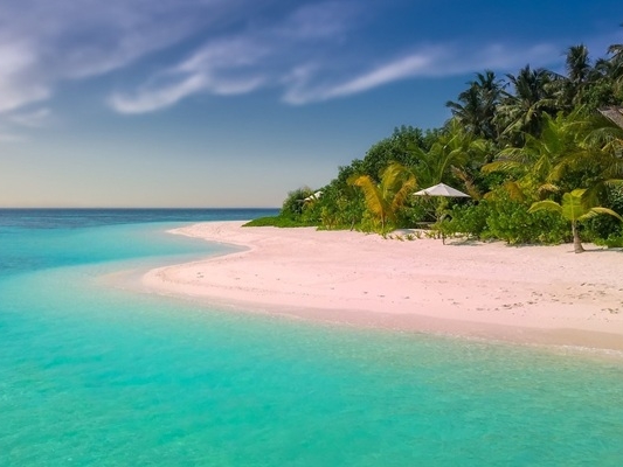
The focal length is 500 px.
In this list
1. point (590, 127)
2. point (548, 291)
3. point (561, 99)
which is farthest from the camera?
point (561, 99)

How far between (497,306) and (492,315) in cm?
55

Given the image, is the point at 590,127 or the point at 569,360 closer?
the point at 569,360

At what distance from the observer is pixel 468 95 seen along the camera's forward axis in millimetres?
48343

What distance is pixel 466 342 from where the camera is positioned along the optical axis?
313 inches

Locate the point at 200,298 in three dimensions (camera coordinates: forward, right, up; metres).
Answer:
(11.89, -2.67, -1.56)

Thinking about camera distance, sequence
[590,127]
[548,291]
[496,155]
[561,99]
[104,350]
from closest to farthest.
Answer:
1. [104,350]
2. [548,291]
3. [590,127]
4. [496,155]
5. [561,99]

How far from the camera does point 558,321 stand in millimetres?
8557

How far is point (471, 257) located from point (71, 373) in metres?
11.6

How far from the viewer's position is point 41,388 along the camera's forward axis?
256 inches

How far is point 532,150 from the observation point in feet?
67.9

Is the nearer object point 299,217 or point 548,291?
point 548,291

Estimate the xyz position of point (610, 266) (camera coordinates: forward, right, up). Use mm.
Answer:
(11981, 7065, -787)

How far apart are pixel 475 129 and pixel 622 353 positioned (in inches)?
1729

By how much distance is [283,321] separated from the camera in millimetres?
9636

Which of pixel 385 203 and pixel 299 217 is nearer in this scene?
pixel 385 203

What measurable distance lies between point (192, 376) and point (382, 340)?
10.3 ft

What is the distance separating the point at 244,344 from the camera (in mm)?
8314

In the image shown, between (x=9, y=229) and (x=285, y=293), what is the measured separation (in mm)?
55035

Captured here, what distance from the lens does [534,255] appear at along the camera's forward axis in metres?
14.4

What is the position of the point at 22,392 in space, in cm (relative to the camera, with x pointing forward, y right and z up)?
(633, -373, -206)

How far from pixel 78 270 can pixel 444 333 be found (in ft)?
48.6

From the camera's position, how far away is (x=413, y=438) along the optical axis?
5.04 metres
